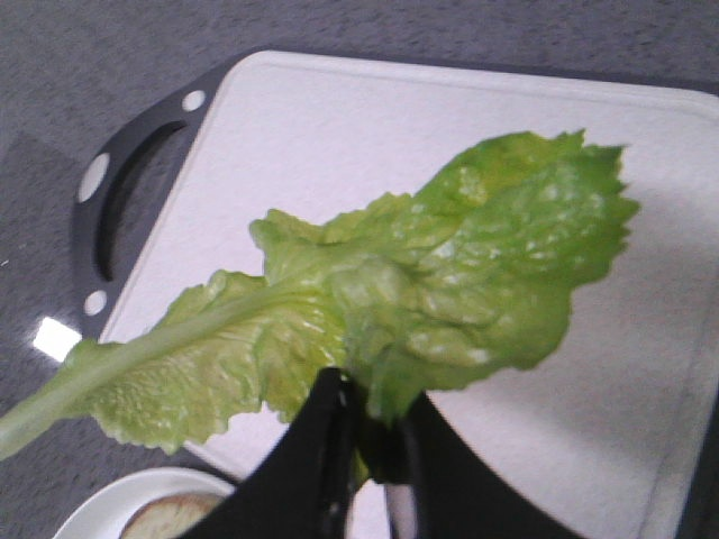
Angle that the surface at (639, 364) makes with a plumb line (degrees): 89
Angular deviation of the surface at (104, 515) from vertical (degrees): 38
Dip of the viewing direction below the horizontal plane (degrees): 60
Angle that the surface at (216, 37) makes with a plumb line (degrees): 90
